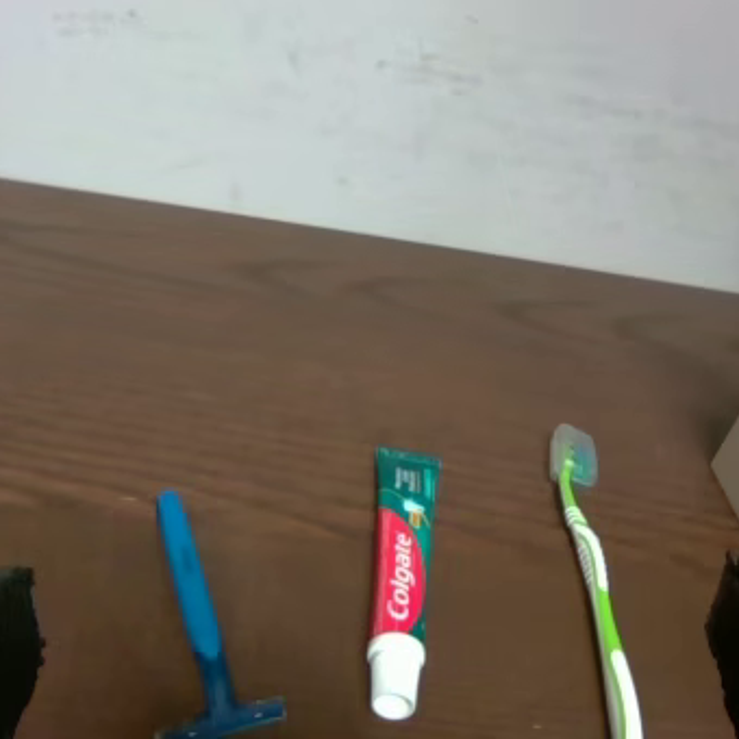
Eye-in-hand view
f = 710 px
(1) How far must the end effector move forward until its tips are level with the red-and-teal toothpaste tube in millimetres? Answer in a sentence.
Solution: Depth-wise, along the approach, the red-and-teal toothpaste tube lies in front of the fingers by 219 mm.
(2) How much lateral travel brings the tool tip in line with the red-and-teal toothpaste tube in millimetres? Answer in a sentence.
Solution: To be in line with the red-and-teal toothpaste tube, the fingertips should slide 23 mm to the right.
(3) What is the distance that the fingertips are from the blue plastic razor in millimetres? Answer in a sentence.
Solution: The blue plastic razor is located 179 mm from the end effector's fingertips.
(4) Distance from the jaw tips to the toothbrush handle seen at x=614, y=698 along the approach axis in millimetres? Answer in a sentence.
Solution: Moving straight along its axis, the tool tip reaches the level of the toothbrush handle seen at x=614, y=698 after 112 mm.
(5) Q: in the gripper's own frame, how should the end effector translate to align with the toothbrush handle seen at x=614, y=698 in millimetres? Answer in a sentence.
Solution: In its own frame, the gripper should go toward the toothbrush handle seen at x=614, y=698 by 97 mm to the right and 167 mm down.
